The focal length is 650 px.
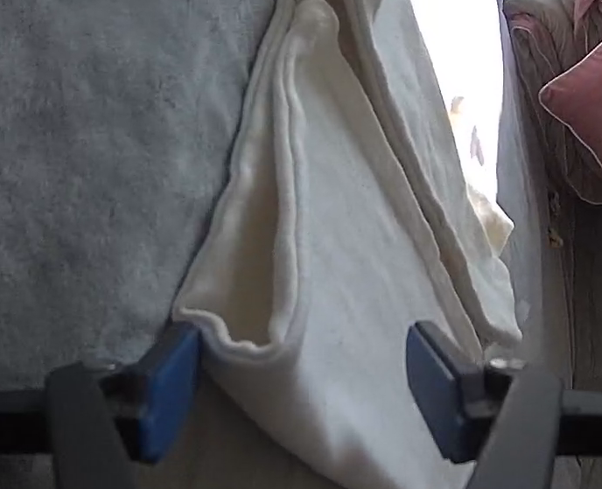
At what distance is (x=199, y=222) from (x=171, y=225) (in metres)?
0.013

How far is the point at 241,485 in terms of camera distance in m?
0.176

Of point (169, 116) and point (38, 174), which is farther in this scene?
point (169, 116)

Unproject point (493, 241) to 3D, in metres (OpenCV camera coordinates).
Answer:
(0.156, -0.001, 0.516)

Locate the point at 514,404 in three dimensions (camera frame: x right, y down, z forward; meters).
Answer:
(0.030, 0.023, 0.088)

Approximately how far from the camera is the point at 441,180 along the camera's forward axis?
40.8 cm

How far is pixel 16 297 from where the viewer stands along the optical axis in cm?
11.4

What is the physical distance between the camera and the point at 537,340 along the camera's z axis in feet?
2.694

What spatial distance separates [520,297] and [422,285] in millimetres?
424

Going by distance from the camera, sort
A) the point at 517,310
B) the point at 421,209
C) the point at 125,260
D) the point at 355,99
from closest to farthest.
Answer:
the point at 125,260, the point at 355,99, the point at 421,209, the point at 517,310

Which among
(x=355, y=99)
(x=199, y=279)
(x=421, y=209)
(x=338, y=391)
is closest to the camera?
(x=199, y=279)

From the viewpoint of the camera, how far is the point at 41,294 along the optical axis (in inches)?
4.73

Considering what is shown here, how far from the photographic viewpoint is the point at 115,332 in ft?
0.456

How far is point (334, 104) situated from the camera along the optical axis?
0.254 m

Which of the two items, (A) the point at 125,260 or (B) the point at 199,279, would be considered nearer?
(A) the point at 125,260

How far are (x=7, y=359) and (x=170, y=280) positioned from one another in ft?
0.178

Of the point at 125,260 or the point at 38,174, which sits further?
the point at 125,260

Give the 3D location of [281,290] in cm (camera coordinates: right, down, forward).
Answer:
(-0.5, 1.2, 17.3)

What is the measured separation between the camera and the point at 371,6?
9.69 inches

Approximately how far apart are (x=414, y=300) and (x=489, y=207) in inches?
8.23

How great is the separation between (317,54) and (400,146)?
80 mm

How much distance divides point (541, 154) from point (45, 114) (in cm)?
114.2

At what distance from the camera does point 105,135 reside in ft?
0.459
